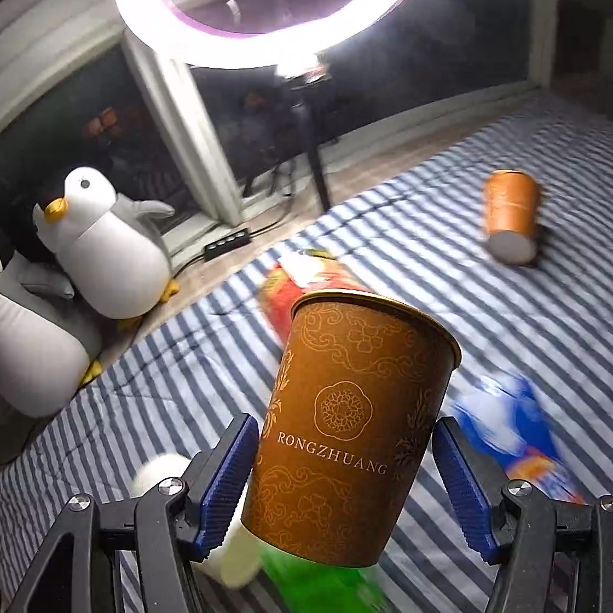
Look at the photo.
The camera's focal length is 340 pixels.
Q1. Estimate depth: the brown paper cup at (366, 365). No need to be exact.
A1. Estimated at 10 centimeters.

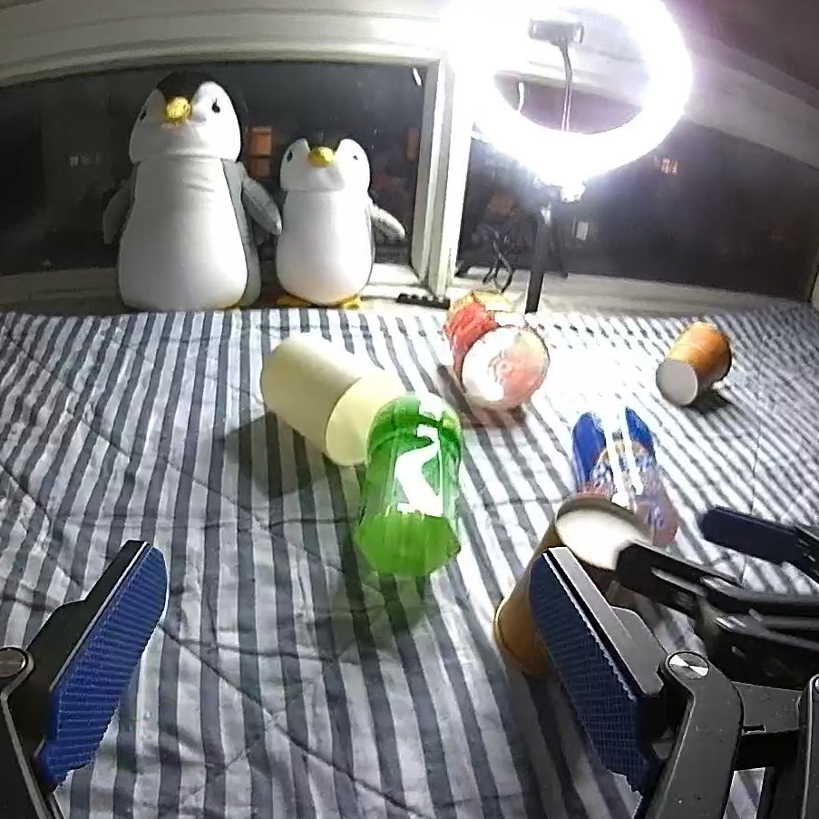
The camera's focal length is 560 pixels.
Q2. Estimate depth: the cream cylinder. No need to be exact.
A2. Estimated at 40 centimeters.

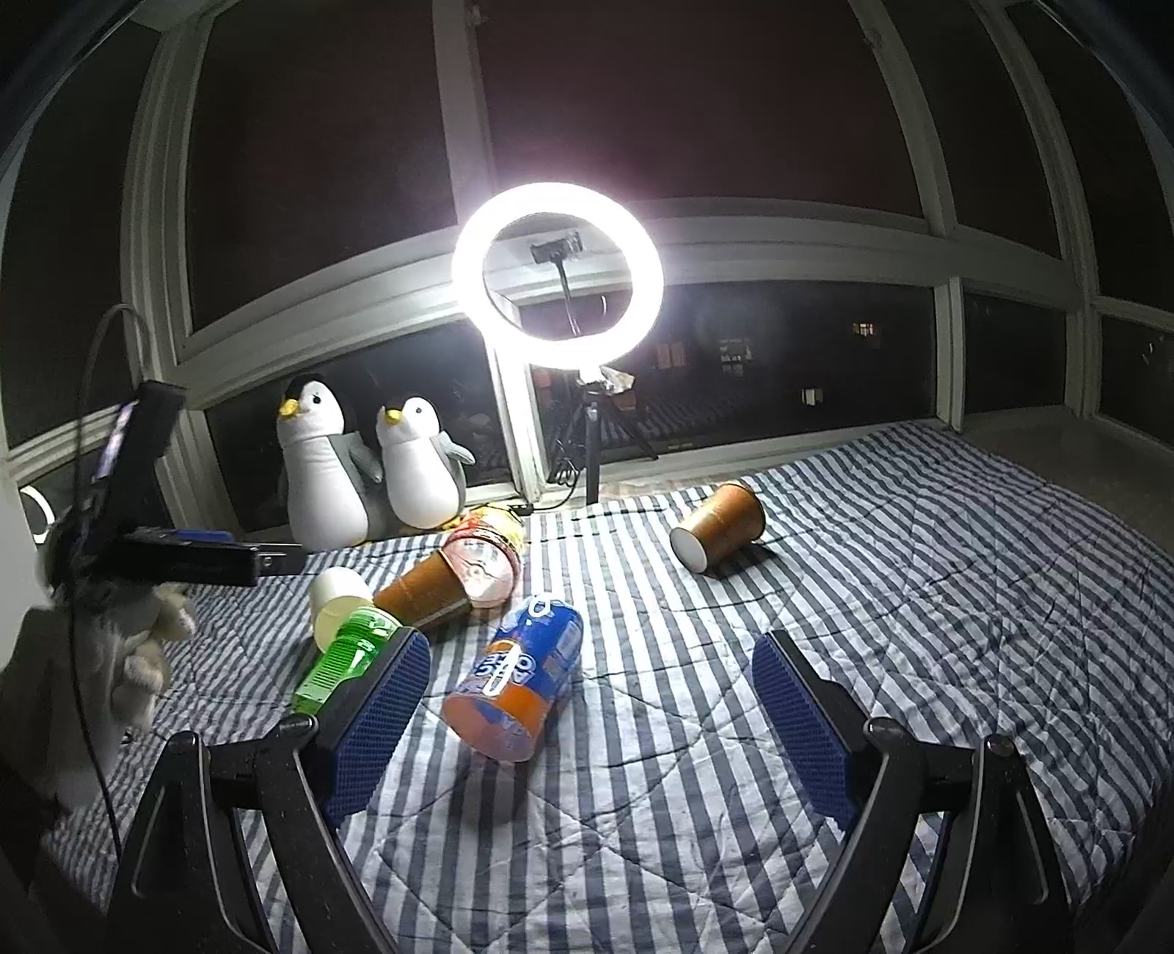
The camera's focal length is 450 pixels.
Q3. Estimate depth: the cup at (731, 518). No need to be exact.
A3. Estimated at 45 centimeters.

